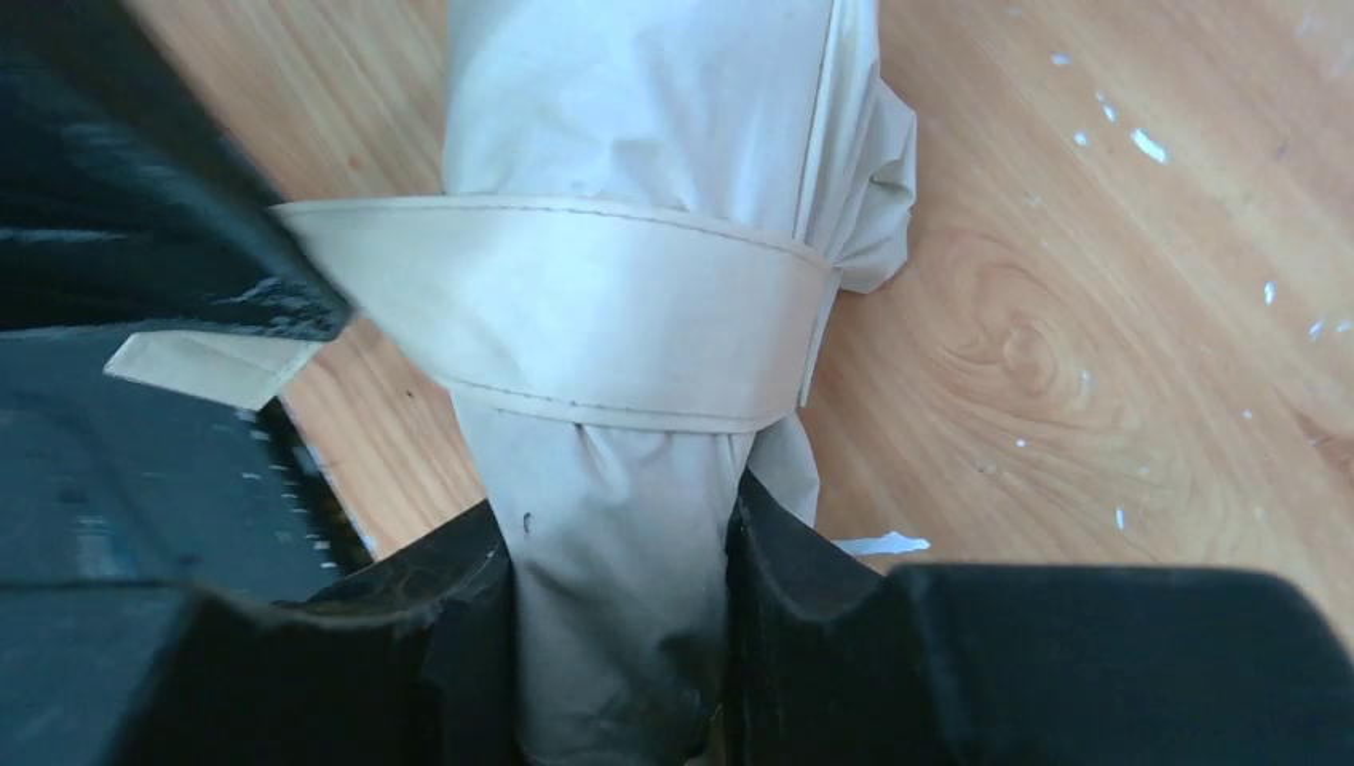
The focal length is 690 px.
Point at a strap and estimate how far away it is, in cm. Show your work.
Pixel: (594, 311)
Opposite edges: (528, 413), (559, 200)
Span in pixels = √((559 − 528)² + (413 − 200)²) = 215 px
Physical span ≈ 3.0 cm
Depth = focal length × physical span ÷ span in pixels = 690 × 3.0 ÷ 215 = 9.6 cm
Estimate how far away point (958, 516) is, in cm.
15.2
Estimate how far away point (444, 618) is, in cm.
6.9
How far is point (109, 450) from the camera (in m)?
0.231
